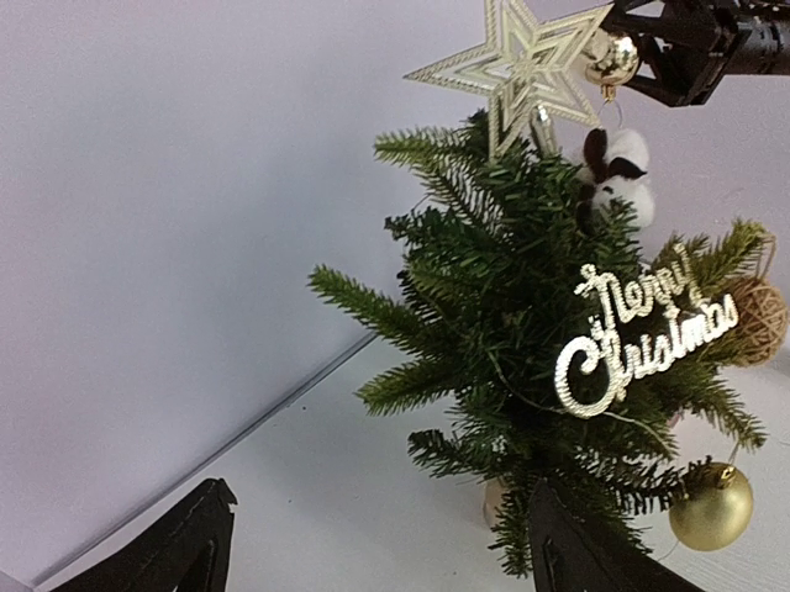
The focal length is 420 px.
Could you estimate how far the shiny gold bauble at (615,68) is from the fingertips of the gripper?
approx 313 millimeters
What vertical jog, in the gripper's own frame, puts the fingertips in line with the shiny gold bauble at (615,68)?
In the gripper frame, the vertical correction needed to align with the shiny gold bauble at (615,68) is 128 millimeters up.
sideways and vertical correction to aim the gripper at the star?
Translate 56 millimeters to the right and 105 millimeters up.
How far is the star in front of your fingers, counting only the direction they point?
About 113 millimeters along the axis.
